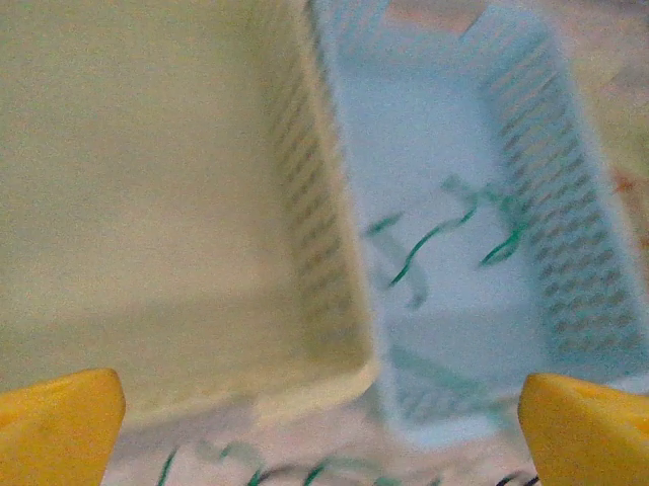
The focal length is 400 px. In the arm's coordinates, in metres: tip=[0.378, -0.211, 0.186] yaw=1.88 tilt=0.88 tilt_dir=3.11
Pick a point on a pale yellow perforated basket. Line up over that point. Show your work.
Pale yellow perforated basket: at (181, 257)
Spot straight below the gripper: (242, 392)
Error right in the image ≈ -0.030 m
Error up in the image ≈ 0.081 m
Image right, in the arm's axes = (cos(yaw), sin(yaw)) = (cos(1.88), sin(1.88)) = (-0.304, 0.953)
Image up, in the arm's axes = (-sin(yaw), cos(yaw)) = (-0.953, -0.304)
Move = error right * image right + error up * image up = -0.030 * (-0.304, 0.953) + 0.081 * (-0.953, -0.304) = (-0.068, -0.053) m
Target = tip + move = (0.378, -0.211) + (-0.068, -0.053) = (0.310, -0.264) m
Distance to move = sqrt((-0.068)^2 + (-0.053)^2) = 0.086 m
Lined up before moving (within 0.02 m)? 0.086 >= 0.02, so no
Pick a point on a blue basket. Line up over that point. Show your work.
Blue basket: at (451, 118)
Spot straight below the gripper: (242, 392)
Error right in the image ≈ 0.188 m
Error up in the image ≈ 0.239 m
Image right, in the arm's axes = (cos(yaw), sin(yaw)) = (cos(1.88), sin(1.88)) = (-0.304, 0.953)
Image up, in the arm's axes = (-sin(yaw), cos(yaw)) = (-0.953, -0.304)
Move = error right * image right + error up * image up = 0.188 * (-0.304, 0.953) + 0.239 * (-0.953, -0.304) = (-0.285, 0.107) m
Target = tip + move = (0.378, -0.211) + (-0.285, 0.107) = (0.093, -0.104) m
Distance to move = sqrt((-0.285)^2 + 0.107^2) = 0.304 m
Lined up before moving (within 0.02 m)? 0.304 >= 0.02, so no
